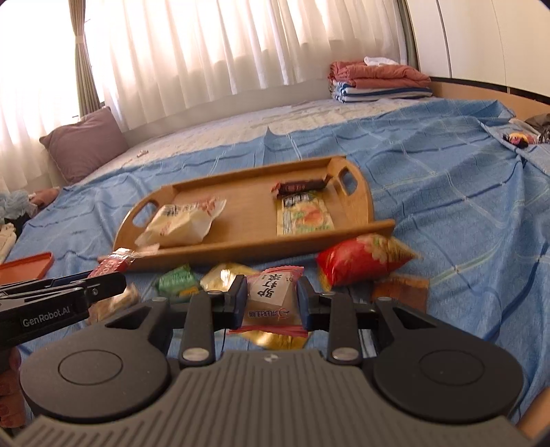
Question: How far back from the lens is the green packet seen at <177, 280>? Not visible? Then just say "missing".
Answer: Approx. 24.1 cm

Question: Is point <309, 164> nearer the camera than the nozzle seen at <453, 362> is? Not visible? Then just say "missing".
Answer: missing

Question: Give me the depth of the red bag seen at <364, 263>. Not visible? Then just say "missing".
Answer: Approx. 19.8 cm

